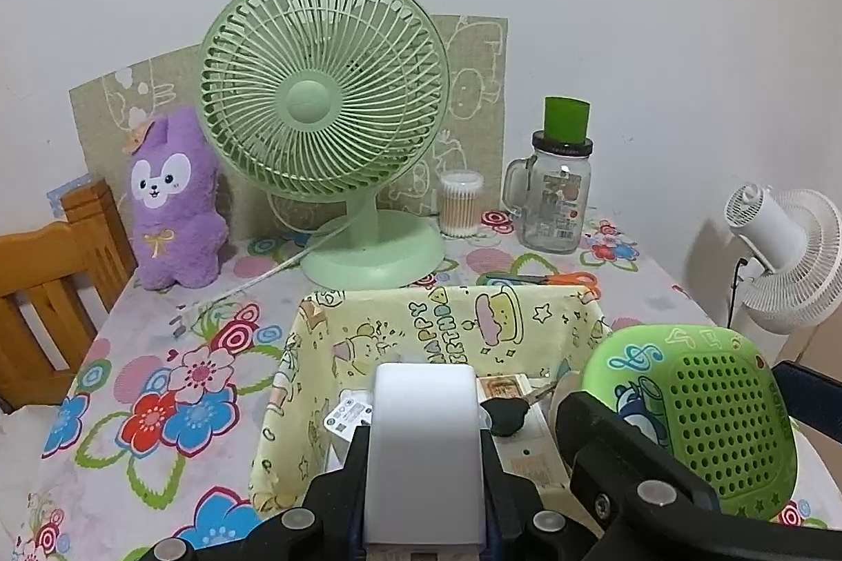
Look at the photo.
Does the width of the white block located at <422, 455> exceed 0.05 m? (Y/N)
N
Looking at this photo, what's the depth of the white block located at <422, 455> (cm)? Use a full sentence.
In camera coordinates, the white block located at <422, 455> has a depth of 9.0 cm.
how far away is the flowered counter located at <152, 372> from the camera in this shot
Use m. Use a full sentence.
Measured from the camera, the flowered counter located at <152, 372> is 0.363 m away.
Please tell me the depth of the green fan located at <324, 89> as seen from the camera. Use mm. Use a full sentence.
Looking through the camera, the green fan located at <324, 89> is about 276 mm away.
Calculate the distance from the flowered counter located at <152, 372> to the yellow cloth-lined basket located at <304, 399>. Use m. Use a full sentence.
Measured point to point, the flowered counter located at <152, 372> and the yellow cloth-lined basket located at <304, 399> are 0.234 m apart.
